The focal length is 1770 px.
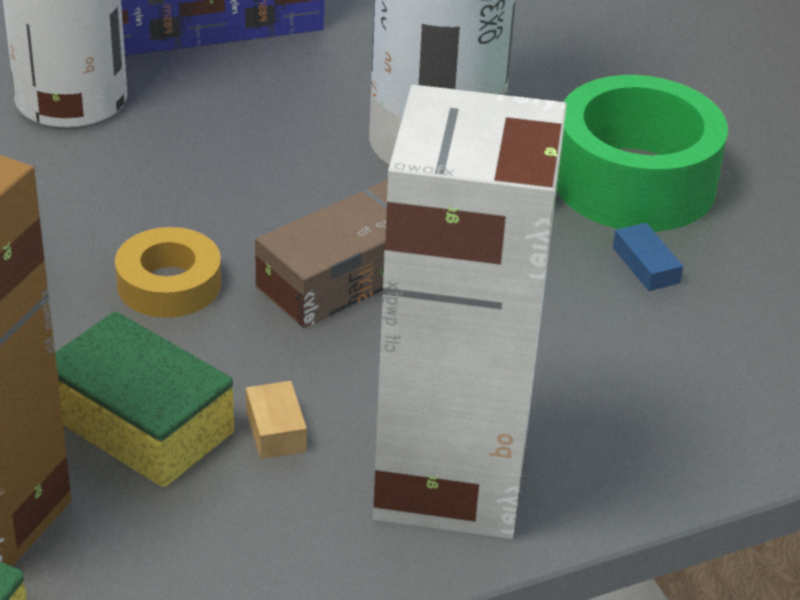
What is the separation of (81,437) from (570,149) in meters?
0.356

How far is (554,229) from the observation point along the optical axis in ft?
3.593

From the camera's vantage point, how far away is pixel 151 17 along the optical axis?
1215mm

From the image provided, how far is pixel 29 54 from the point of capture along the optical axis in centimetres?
112.1

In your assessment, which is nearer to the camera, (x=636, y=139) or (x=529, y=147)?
(x=529, y=147)

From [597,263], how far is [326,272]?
0.177m

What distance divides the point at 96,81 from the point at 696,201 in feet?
1.279

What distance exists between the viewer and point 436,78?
1.085 metres

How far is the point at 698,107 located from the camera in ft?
3.675

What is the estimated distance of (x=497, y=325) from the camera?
0.806 m

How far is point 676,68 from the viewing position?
1.245m

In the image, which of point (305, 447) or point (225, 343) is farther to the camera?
point (225, 343)

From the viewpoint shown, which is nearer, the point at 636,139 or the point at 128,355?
the point at 128,355

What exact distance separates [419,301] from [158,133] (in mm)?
406

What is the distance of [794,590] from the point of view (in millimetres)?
1826

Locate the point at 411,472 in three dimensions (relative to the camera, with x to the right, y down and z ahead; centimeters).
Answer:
(0.6, 8.5, 87.4)

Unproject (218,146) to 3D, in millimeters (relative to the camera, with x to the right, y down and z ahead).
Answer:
(-118, -100, 1149)
